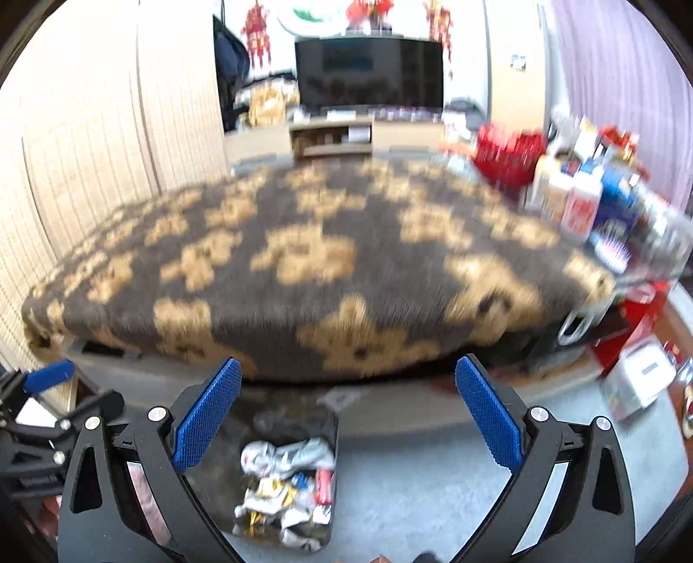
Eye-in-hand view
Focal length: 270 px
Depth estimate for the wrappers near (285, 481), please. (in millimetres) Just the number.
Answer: 350
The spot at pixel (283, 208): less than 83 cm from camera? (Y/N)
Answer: Y
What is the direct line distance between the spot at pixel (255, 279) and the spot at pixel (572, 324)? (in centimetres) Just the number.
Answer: 53.0
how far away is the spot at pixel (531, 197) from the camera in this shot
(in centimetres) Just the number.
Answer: 42.0
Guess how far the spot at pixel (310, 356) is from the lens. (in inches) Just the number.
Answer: 10.2
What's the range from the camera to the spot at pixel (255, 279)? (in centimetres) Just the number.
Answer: 26.5
